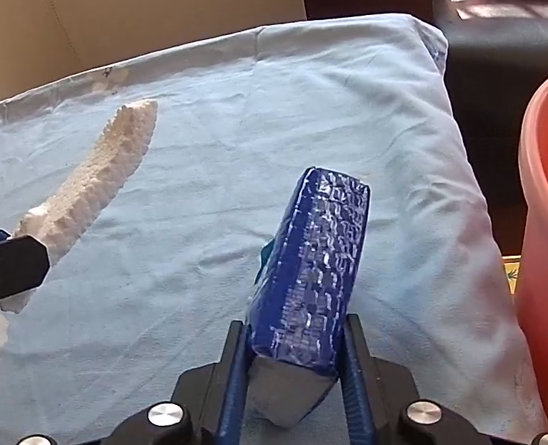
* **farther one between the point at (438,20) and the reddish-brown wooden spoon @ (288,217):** no reddish-brown wooden spoon in this image
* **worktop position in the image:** (220,190)
